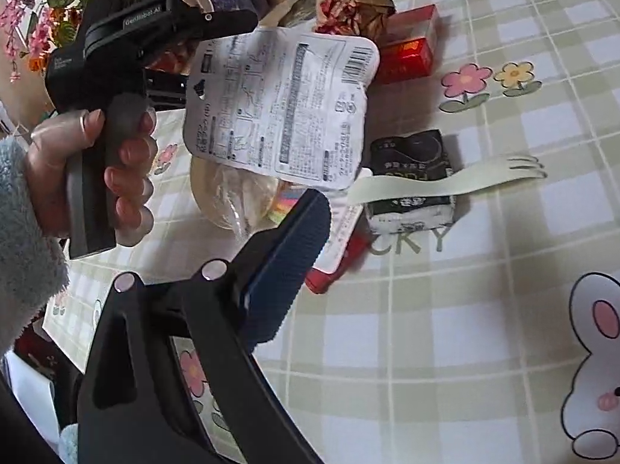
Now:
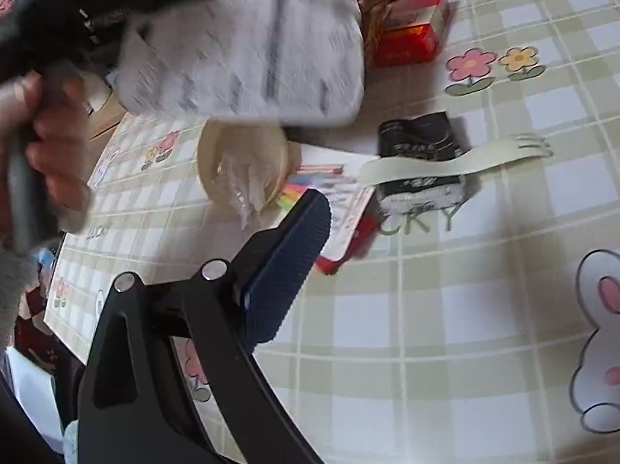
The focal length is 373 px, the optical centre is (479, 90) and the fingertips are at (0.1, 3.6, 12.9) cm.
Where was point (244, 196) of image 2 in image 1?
[238, 210]
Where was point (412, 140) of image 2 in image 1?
[403, 158]
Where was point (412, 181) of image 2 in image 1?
[402, 201]
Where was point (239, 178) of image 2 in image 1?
[234, 191]
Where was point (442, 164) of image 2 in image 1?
[433, 183]
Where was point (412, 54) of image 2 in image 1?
[407, 70]
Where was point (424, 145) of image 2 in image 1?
[415, 163]
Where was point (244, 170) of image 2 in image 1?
[238, 185]
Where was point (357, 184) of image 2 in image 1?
[348, 199]
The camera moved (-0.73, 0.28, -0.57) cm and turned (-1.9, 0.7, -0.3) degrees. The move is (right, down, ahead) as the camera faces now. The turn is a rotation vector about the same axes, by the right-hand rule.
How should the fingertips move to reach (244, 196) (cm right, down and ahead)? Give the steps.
Match in image 1: (238, 210)
Lens distortion: too large to triangulate
Depth ≈ 22.8 cm
Right of the camera ≈ -17.5 cm
Down from the camera ≈ 7.9 cm
Offset = (right, down, depth) - fingertips = (-17.5, 7.9, 22.8) - (0.1, 3.6, 12.9) = (-17.6, 4.3, 9.9) cm
Is that point where the fingertips would close? no
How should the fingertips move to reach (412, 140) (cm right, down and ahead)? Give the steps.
Match in image 1: (403, 158)
Lens distortion: small
With the camera's turn undone = (403, 158) rotated by (1.9, -0.7, 0.3) degrees = (398, 145)
Disparity in x = 398 - 412 = -14 px
Pixels from centre = 398 - 479 = -81 px
Depth = (focal length × move right - pixels from centre × move ahead) / disparity = (373 × (-0.73) - (-81) × (-0.57)) / (-14) = (-272.29 - 46.17) / (-14) = -318.46 / (-14) = 22.7 cm
Right of the camera = (x - centre x) × depth / focal length = (412 - 479) × 22.7 / 373 = -4.1 cm
Down from the camera = (y - centre y) × depth / focal length = (140 - 90) × 22.7 / 373 = 3.0 cm
Offset = (right, down, depth) - fingertips = (-4.1, 3.0, 22.7) - (0.1, 3.6, 12.9) = (-4.2, -0.6, 9.8) cm
Is that point where the fingertips would close? no
